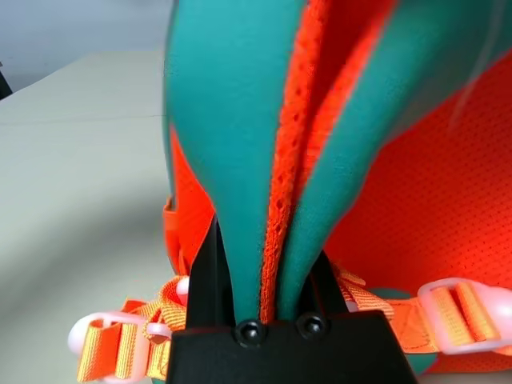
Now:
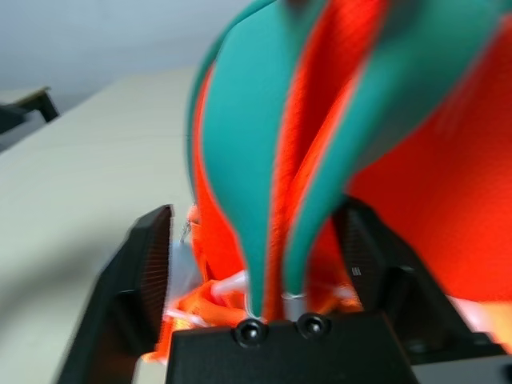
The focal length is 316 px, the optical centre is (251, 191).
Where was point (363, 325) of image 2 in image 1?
on the gripper
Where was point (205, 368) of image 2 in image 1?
on the gripper
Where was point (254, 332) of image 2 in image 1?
on the gripper
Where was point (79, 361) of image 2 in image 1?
on the gripper
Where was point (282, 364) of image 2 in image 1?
on the gripper
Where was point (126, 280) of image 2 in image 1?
on the gripper
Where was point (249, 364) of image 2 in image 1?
on the gripper
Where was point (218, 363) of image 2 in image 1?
on the gripper
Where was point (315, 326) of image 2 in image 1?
on the gripper
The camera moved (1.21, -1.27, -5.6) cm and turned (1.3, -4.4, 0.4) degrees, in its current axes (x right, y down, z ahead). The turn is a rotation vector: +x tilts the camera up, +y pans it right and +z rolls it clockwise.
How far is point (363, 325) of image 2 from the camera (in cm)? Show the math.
In image 1: it moves with the camera, so can't triangulate
Estimated depth ≈ 6.7 cm
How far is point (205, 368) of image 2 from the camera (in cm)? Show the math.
In image 1: it moves with the camera, so can't triangulate
Estimated depth ≈ 6.1 cm
